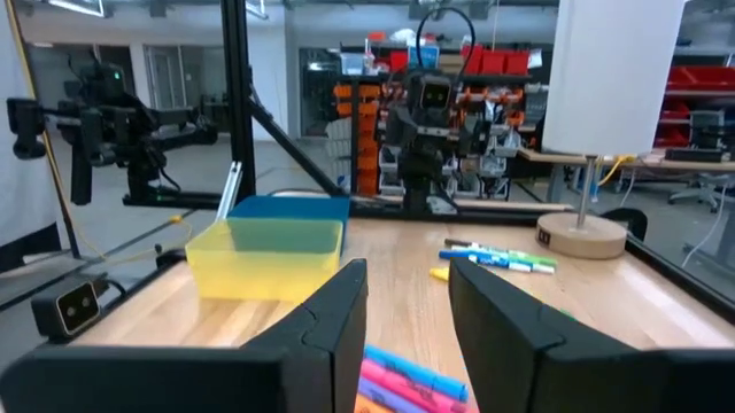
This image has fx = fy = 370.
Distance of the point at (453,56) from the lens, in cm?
Estimated at 213.5 cm.
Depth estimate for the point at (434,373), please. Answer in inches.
Roughly 12.7 in.
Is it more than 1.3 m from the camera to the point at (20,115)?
No
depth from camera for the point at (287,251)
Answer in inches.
About 21.8 in.
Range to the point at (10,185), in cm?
204.7 cm or so.
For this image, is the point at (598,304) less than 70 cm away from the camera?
Yes
